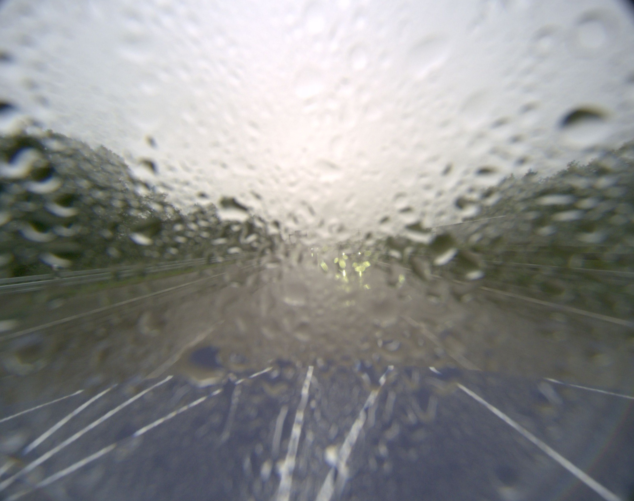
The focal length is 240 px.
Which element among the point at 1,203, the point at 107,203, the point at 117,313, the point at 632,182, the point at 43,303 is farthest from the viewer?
the point at 632,182

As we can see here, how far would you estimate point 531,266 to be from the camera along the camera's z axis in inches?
315

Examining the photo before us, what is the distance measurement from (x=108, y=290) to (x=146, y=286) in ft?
4.93

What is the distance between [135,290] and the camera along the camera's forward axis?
33.2ft

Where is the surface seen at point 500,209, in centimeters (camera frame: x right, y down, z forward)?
(3549, -796, 4659)

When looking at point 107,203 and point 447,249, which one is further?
point 107,203

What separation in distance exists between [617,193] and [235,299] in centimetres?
4539

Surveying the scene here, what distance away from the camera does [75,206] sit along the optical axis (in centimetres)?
2154

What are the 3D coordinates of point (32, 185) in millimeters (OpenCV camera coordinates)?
(-21672, -4972, 17329)

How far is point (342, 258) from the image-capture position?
24618 mm

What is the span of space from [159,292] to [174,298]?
2119mm

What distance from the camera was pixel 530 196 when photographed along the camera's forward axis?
160 feet

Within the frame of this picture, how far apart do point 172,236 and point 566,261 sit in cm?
4181

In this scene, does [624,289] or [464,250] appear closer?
[624,289]

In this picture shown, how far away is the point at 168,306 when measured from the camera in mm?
6994

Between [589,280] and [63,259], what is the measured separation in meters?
36.4

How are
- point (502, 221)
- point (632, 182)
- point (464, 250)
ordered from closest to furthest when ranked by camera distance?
point (464, 250) → point (502, 221) → point (632, 182)

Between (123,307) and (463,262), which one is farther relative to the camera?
(463,262)

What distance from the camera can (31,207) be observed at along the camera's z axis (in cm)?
1889

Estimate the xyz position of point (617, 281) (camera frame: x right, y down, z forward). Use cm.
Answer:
(669, 70, 543)

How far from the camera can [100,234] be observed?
27.5 m

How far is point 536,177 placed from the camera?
62.9 meters

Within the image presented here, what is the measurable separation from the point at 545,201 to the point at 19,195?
62.2 metres
